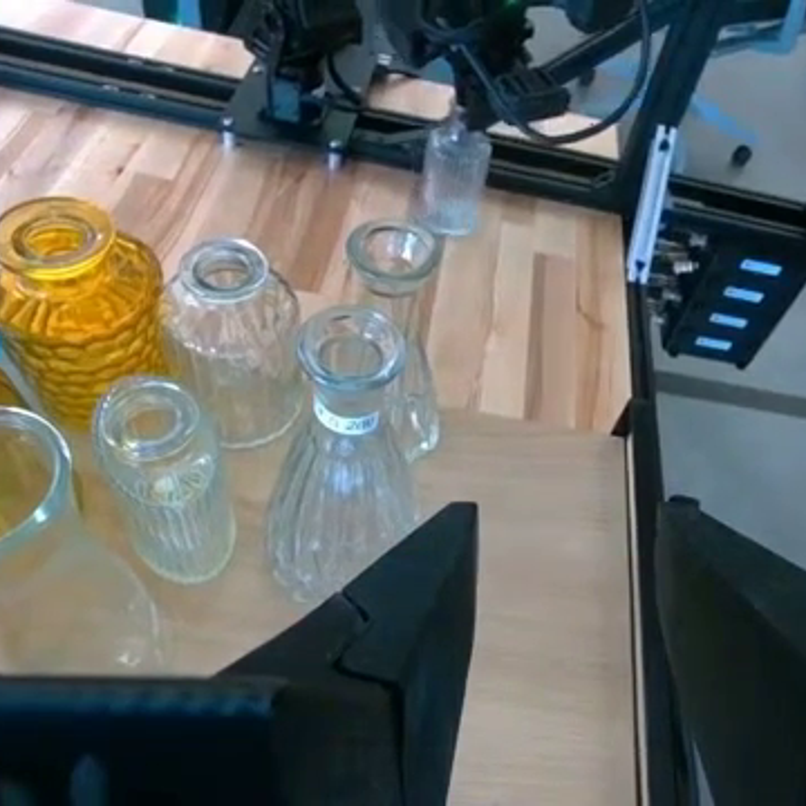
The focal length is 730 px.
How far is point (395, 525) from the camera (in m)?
0.328
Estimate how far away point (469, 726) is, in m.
0.304
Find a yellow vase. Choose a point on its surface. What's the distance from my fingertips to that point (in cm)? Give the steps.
Where the fingertips would meet: at (575, 536), depth ≈ 11.0 cm
Yellow vase: at (68, 278), depth ≈ 28.9 cm
Forward = object depth − fingertip depth = 28.9 − 11.0 = 17.9 cm
Right of the fingertips ≈ -18.7 cm
Down from the fingertips ≈ -7.2 cm
Total distance = √(forward² + right² + down²) = √(17.9² + (-18.7)² + (-7.2)²) = 26.9 cm
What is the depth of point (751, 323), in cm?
88.8
